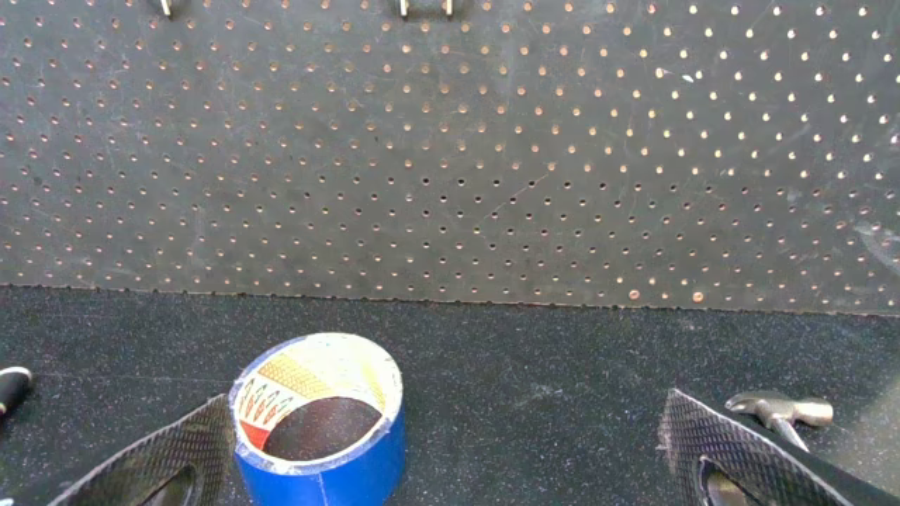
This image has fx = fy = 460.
Operator: Which direction of camera yaw, right or left, would bring the pegboard at [595, 153] closer to the middle of the image?
Robot: Right
Operator: In this frame rotated by 180 degrees, is the hammer at [774, 406] to the right or left of the tape roll at [317, 392]?
Robot: Left
Operator: In a mirrored, selfie-style preview of this shot, which way from the hammer at [774, 406] is the tape roll at [317, 392]: left or right?
Robot: Right
